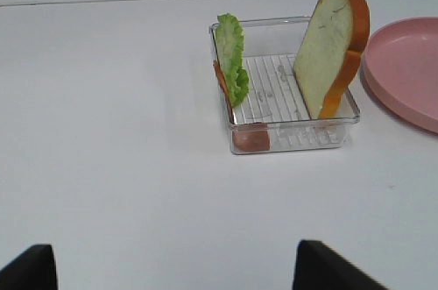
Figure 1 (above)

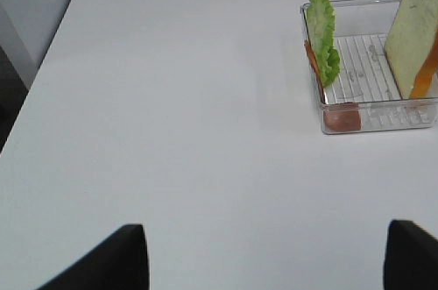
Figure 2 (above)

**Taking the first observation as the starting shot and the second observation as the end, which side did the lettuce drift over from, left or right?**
left

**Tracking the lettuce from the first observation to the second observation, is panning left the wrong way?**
yes

